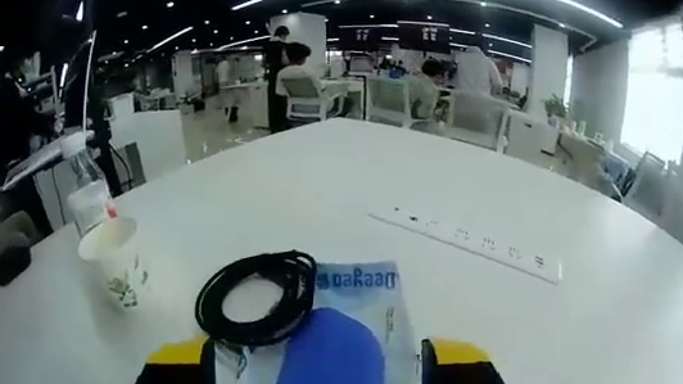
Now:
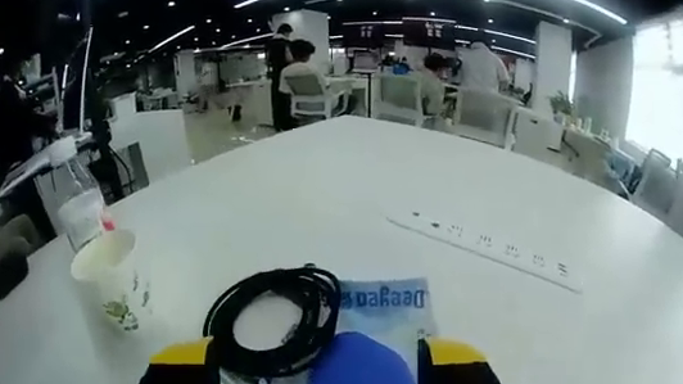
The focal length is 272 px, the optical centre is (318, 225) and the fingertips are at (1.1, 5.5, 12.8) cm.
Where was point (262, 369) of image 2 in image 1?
[246, 338]
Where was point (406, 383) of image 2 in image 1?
[374, 356]
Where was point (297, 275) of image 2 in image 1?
[282, 259]
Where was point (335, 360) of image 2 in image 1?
[311, 332]
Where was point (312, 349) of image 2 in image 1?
[290, 321]
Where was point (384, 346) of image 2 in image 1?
[356, 321]
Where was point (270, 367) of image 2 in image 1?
[253, 337]
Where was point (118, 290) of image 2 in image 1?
[120, 270]
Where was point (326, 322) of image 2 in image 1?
[301, 297]
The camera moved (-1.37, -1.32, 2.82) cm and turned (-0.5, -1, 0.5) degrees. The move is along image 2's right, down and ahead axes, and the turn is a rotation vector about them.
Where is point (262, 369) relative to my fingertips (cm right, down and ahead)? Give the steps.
Match in image 1: (246, 338)
Lens distortion: too large to triangulate
Depth by eye ≈ 17.0 cm
Right of the camera ≈ -3.9 cm
Down from the camera ≈ 10.1 cm
Offset = (right, down, depth) - fingertips = (-3.9, 10.1, 17.0) - (1.1, 5.5, 12.8) = (-5.0, 4.6, 4.2) cm
If I closed now, would that point be between the fingertips? no
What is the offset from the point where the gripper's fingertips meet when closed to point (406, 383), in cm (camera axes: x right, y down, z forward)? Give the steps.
Match in image 1: (374, 356)
Lens distortion: too large to triangulate
Depth by eye ≈ 15.4 cm
Right of the camera ≈ 5.9 cm
Down from the camera ≈ 10.6 cm
Offset = (right, down, depth) - fingertips = (5.9, 10.6, 15.4) - (1.1, 5.5, 12.8) = (4.8, 5.1, 2.6) cm
If I closed now, would that point be between the fingertips? no
